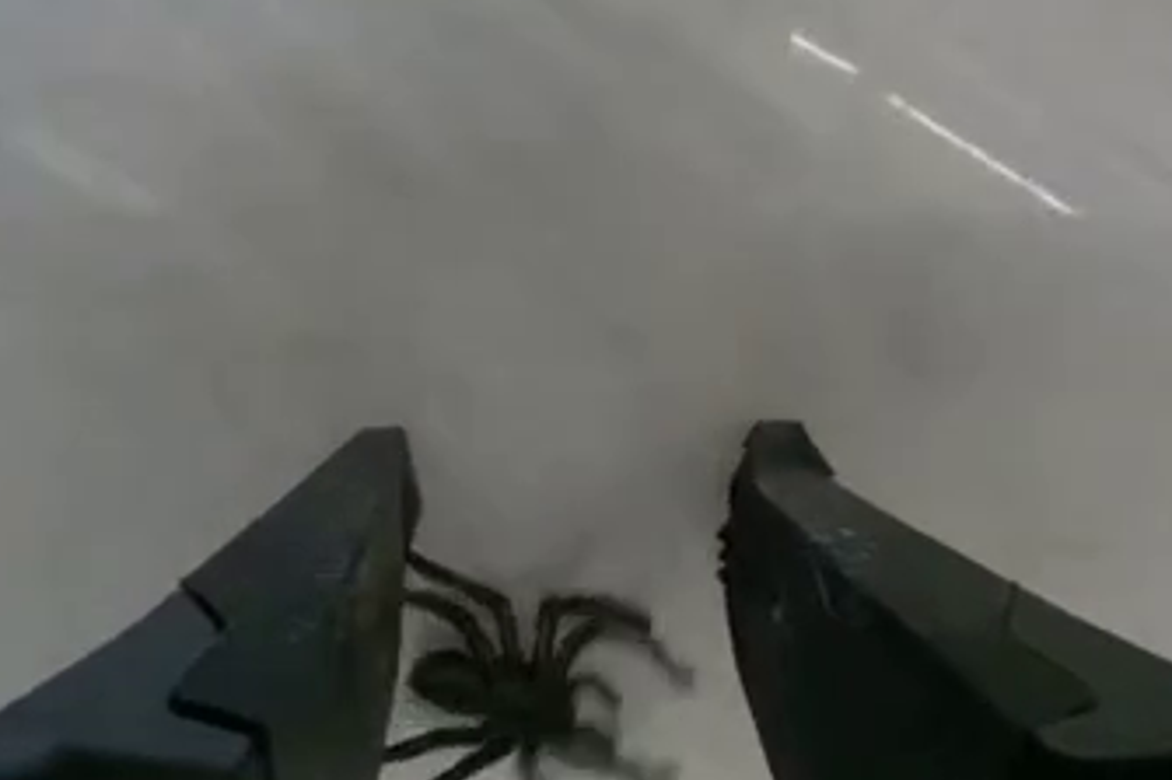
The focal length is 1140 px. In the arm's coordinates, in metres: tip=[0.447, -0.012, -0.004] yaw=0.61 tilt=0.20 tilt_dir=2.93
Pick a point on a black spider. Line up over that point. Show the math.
Black spider: at (488, 683)
Going straight down, the gripper lands at: (589, 516)
Gap right in the image: about -0.009 m
Gap up in the image: about -0.017 m
Image right, in the arm's axes = (cos(yaw), sin(yaw)) = (cos(0.61), sin(0.61)) = (0.820, 0.573)
Image up, in the arm's axes = (-sin(yaw), cos(yaw)) = (-0.573, 0.820)
Move = gap right * image right + gap up * image up = -0.009 * (0.820, 0.573) + (-0.017) * (-0.573, 0.820) = (0.002, -0.019) m
Target = tip + move = (0.447, -0.012) + (0.002, -0.019) = (0.449, -0.031) m
Distance to move = sqrt(0.002^2 + (-0.019)^2) = 0.019 m
Lined up before the move (within 0.02 m)? 0.019 < 0.02, so yes
